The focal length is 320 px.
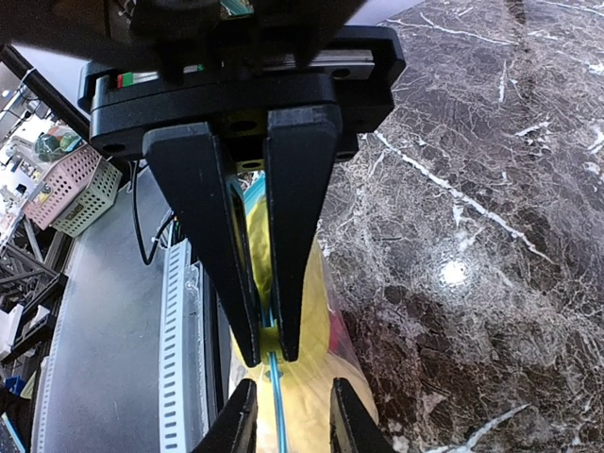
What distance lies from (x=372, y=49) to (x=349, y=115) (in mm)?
25

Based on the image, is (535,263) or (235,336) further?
(535,263)

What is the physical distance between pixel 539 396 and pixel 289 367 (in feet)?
0.515

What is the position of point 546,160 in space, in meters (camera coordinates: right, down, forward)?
(0.214, -0.056, 0.211)

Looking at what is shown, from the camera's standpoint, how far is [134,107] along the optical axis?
7.5 cm

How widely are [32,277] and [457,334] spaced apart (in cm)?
369.3

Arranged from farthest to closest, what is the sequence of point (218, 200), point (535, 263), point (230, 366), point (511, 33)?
point (511, 33) > point (230, 366) > point (535, 263) > point (218, 200)

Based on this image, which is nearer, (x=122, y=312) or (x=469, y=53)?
(x=469, y=53)

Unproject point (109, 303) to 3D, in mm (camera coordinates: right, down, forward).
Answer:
(-287, 120, 442)

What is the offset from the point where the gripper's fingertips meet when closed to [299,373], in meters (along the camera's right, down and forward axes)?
(0.002, 0.005, 0.024)

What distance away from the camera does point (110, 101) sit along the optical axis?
0.075m

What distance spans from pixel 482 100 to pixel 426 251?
0.188 m

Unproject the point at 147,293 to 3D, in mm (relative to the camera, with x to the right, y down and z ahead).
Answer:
(-195, 90, 399)

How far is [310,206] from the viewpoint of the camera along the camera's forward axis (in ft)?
0.279

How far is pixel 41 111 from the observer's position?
67.4 cm

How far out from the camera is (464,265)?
21.1 cm

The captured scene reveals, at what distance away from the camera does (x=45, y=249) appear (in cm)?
288.7

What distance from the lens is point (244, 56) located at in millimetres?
76

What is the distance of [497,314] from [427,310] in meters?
0.051

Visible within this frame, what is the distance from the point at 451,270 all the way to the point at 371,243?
0.241 feet

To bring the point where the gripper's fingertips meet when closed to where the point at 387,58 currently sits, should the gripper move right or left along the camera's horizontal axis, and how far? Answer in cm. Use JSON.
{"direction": "right", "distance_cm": 2.9}

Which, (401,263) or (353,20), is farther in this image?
(353,20)

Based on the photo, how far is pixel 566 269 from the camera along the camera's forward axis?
0.537 ft

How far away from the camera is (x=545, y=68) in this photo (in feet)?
0.846

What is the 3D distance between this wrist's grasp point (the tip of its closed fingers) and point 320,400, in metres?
0.030

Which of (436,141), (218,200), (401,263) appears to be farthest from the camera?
(436,141)

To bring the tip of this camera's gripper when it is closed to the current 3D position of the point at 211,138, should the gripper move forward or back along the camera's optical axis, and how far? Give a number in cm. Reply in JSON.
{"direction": "back", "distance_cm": 1.7}
